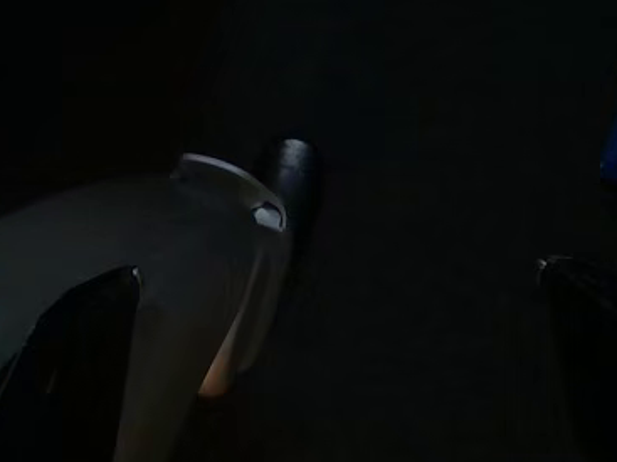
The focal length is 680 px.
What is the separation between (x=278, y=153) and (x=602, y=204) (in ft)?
0.949

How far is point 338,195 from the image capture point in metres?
0.600

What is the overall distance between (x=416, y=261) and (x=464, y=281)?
0.158 ft

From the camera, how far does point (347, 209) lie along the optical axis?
0.603 m

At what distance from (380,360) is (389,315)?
44 millimetres

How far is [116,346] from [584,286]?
0.218 ft

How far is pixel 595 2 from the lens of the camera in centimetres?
56.4

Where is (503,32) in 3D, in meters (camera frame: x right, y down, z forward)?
(0.168, -0.170, 0.570)

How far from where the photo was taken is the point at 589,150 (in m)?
0.591

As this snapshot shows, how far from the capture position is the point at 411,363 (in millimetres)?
634

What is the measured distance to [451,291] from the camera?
621 millimetres

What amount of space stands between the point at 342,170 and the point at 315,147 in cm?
3.2

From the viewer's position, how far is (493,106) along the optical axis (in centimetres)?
58.4

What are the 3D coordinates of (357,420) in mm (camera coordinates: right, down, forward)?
(45, 177, 645)

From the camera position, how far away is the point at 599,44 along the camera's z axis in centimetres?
57.2

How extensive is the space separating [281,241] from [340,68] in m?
0.288

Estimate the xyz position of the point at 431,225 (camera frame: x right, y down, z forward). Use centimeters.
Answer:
(11.0, -0.5, 60.8)

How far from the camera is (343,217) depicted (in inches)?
23.79
